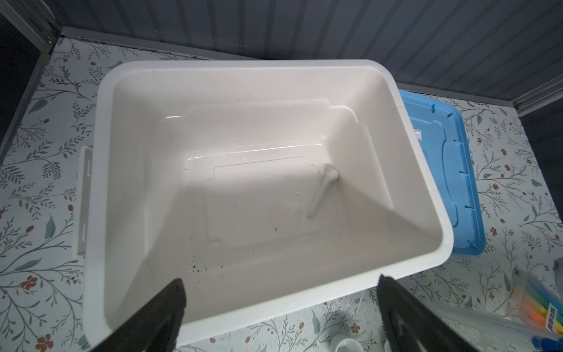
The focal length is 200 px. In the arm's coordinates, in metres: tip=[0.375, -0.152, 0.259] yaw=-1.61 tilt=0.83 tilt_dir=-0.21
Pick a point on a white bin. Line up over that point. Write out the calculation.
White bin: pixel (218, 138)
Going straight down, the gripper lands at: (252, 265)
Gap right in the image: about -0.066 m
Gap up in the image: about 0.181 m
Image right, in the arm's axes = (cos(yaw), sin(yaw)) = (cos(-1.61), sin(-1.61)) = (-0.039, -0.999)
Image up, in the arm's axes = (-sin(yaw), cos(yaw)) = (0.999, -0.039)
Move = gap right * image right + gap up * image up = -0.066 * (-0.039, -0.999) + 0.181 * (0.999, -0.039) = (0.183, 0.059) m
Goal = tip + move = (0.375, -0.152) + (0.183, 0.059) = (0.558, -0.093) m
Length of the move = sqrt(0.183^2 + 0.059^2) = 0.192 m
Lined up before moving (within 0.02 m)? 0.192 >= 0.02, so no
